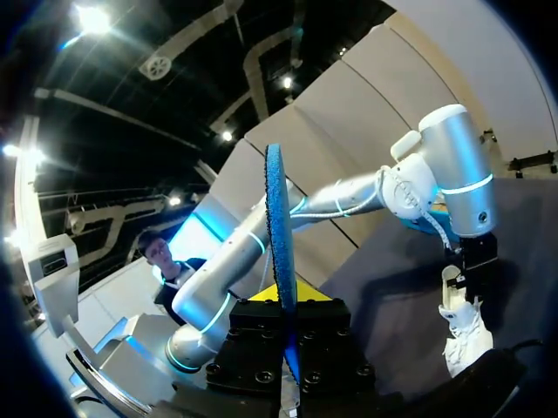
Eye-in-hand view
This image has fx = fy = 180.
What depth would a depth sensor at the camera report for the spot at pixel (429, 307)? Answer: The spot at pixel (429, 307) appears at a camera distance of 38cm.
How far apart, point to point, are the spot at pixel (198, 173) and the spot at pixel (330, 236)? Answer: The 3D distance between the spot at pixel (198, 173) and the spot at pixel (330, 236) comes to 560cm.
Let me check the distance from the spot at pixel (242, 287) to the spot at pixel (345, 71). Answer: Measured point to point, the spot at pixel (242, 287) and the spot at pixel (345, 71) are 274cm apart.
Is the spot at pixel (345, 71) more than 300cm from where the picture was taken? Answer yes or no. Answer: no
Is the spot at pixel (242, 287) in excess of 100cm from the lens? Answer yes or no. Answer: yes
